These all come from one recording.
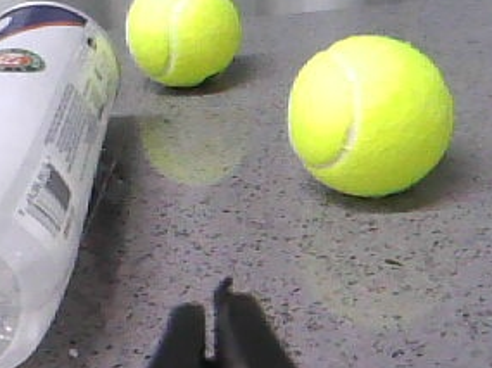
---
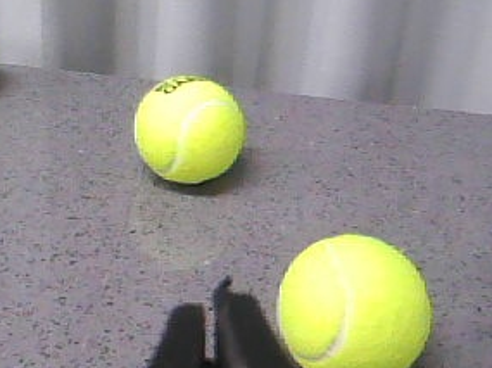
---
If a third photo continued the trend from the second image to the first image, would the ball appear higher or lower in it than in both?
higher

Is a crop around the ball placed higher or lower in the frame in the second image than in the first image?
lower

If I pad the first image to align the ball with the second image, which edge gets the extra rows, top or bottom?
top

